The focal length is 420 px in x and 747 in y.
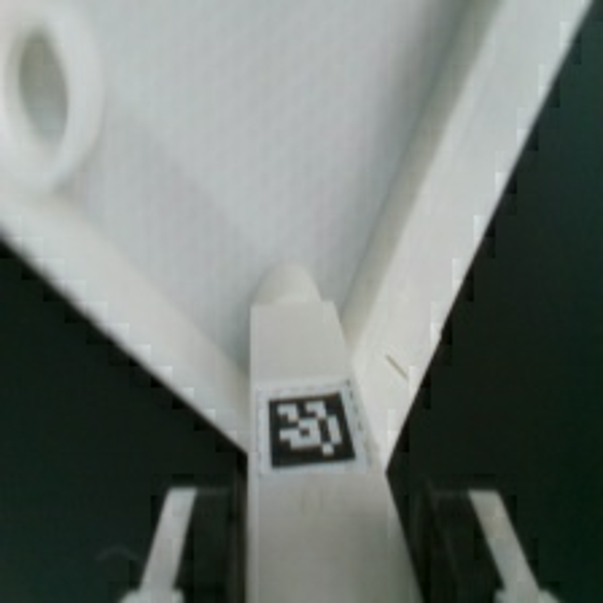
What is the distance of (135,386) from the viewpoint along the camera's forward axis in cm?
18.5

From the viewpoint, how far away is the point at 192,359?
0.181 m

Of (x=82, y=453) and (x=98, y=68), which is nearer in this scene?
(x=98, y=68)

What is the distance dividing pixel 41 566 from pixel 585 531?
27.2 centimetres

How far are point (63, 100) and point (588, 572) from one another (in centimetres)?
28.6

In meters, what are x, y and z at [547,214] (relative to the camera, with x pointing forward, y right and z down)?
(0.196, 0.111, -0.021)

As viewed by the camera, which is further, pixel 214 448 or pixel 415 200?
pixel 214 448

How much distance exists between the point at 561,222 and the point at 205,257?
16.1 centimetres

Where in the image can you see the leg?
(310, 364)

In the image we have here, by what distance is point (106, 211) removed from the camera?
6.70 inches

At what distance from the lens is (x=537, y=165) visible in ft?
0.626

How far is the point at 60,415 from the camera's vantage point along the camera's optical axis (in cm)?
18.3

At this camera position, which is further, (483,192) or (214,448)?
(214,448)

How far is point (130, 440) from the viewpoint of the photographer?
0.189 m

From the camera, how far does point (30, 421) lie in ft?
0.595

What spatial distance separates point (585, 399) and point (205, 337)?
188mm

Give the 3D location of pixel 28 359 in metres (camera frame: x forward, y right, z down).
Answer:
(0.177, -0.115, 0.015)

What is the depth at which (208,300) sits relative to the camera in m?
0.181
